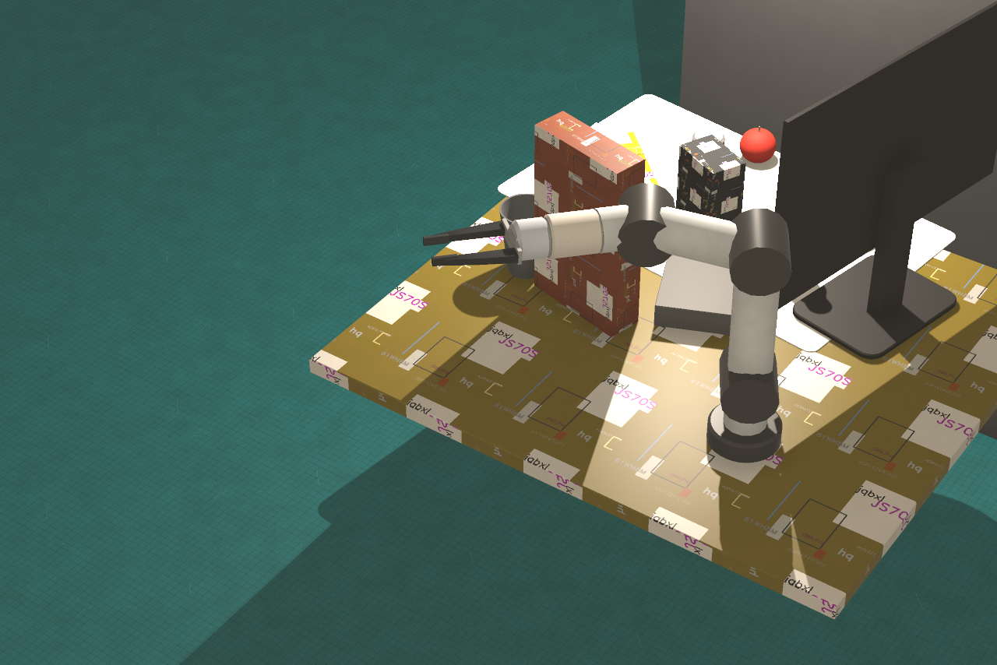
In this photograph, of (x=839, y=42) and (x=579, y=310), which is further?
(x=839, y=42)

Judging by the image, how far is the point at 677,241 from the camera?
104.14 inches

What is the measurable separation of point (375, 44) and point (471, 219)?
0.79 metres

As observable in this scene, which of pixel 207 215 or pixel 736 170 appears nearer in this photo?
pixel 736 170

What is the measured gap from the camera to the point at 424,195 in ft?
14.34

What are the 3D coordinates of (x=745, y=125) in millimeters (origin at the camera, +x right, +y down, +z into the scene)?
(461, -387, 3685)

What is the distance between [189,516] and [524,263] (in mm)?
900

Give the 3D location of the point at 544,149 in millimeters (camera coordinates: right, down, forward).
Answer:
(68, -272, 2918)

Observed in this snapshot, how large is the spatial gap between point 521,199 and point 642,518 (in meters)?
0.63

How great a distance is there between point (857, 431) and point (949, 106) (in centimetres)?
50.3

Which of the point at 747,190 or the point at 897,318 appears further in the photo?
the point at 747,190

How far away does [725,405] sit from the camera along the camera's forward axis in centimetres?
271.8

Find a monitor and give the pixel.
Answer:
(885,184)

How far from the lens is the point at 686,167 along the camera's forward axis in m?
3.13

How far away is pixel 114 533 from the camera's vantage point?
11.669 ft

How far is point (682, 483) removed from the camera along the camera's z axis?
2744 mm

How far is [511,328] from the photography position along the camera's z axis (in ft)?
9.90

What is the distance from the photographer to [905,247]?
2.96 metres
